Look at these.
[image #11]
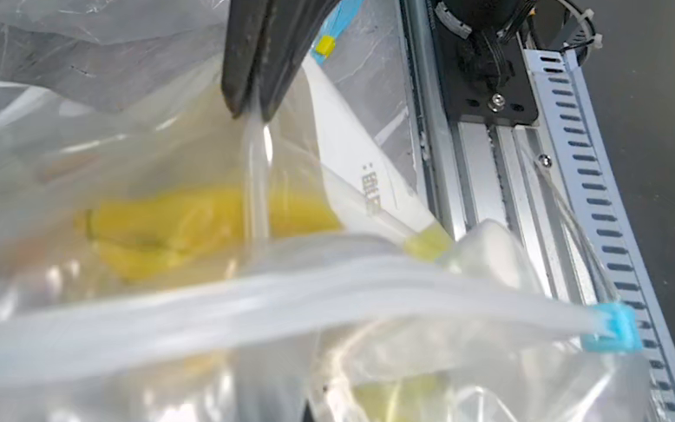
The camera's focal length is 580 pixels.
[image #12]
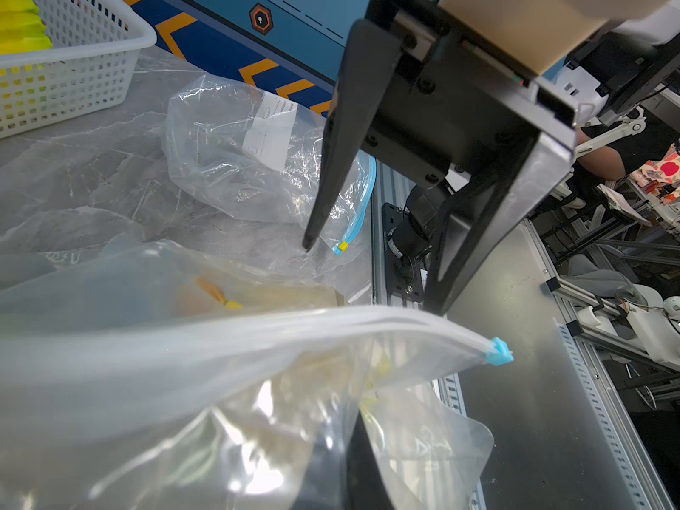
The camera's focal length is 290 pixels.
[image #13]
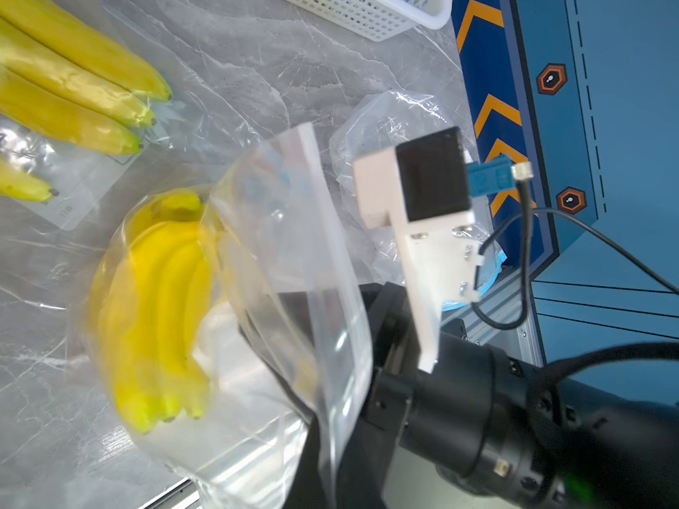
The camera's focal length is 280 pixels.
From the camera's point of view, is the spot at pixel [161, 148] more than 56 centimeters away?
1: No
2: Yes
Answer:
1: No
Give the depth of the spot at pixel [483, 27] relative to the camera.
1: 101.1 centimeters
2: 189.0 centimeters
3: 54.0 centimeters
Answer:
3: 54.0 centimeters
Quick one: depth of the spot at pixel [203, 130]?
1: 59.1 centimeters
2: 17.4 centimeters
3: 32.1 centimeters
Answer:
3: 32.1 centimeters
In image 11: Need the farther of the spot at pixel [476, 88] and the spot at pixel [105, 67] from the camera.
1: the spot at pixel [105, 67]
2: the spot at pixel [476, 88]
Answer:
2: the spot at pixel [476, 88]
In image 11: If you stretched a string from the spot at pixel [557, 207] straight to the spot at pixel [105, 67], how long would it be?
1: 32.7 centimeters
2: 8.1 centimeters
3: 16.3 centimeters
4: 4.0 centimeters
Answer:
1: 32.7 centimeters
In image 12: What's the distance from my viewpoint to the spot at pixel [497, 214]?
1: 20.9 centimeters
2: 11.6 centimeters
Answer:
2: 11.6 centimeters
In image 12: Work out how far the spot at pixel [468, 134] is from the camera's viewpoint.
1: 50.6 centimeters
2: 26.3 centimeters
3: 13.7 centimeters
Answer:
3: 13.7 centimeters
